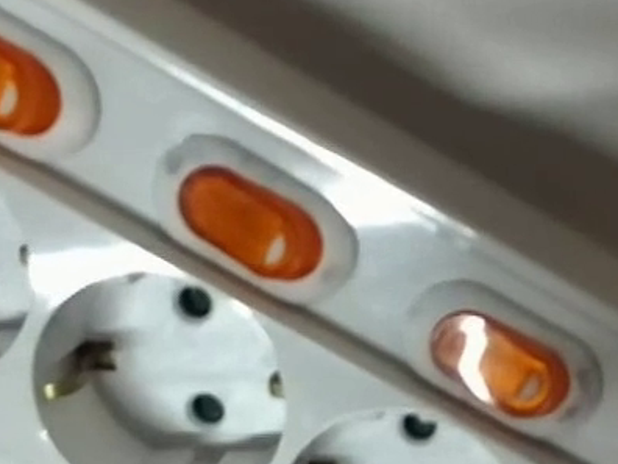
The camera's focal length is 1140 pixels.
(1) Depth reading at the surface at (317, 150)? No need to be exact.
Solution: 0.17 metres
(2) The surface at (47, 372) closer than 0.08 metres to the lens?
Solution: no
(3) Work out how far the surface at (507, 49) is from the camera's viewpoint. No need to be exact.
Solution: 0.19 metres
(4) If I'm looking through this camera, how far away is the surface at (511, 413)? No need to be exact.
Solution: 0.17 metres
(5) Work out how far the surface at (7, 341) is from the camera's viewpoint. No need to be exact.
Solution: 0.20 metres
(6) How much distance separates the camera from the surface at (75, 233)? No need to be exact.
Solution: 0.18 metres
(7) Give me the depth of the surface at (166, 394). No need to be exact.
Solution: 0.20 metres
